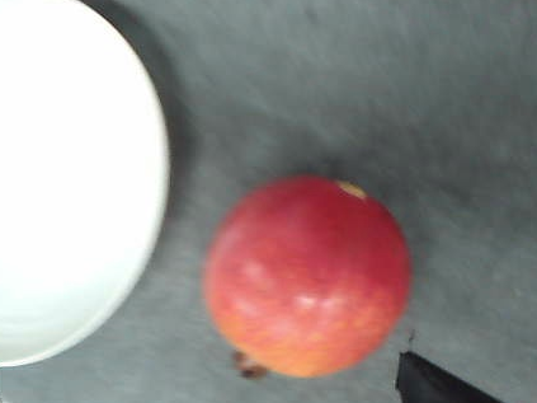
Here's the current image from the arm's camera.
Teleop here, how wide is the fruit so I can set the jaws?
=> 7.6 centimeters
